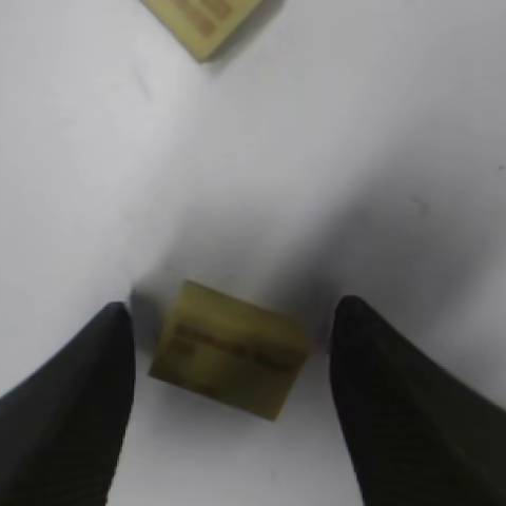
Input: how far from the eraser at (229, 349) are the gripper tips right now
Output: Approximately 1.3 centimetres.
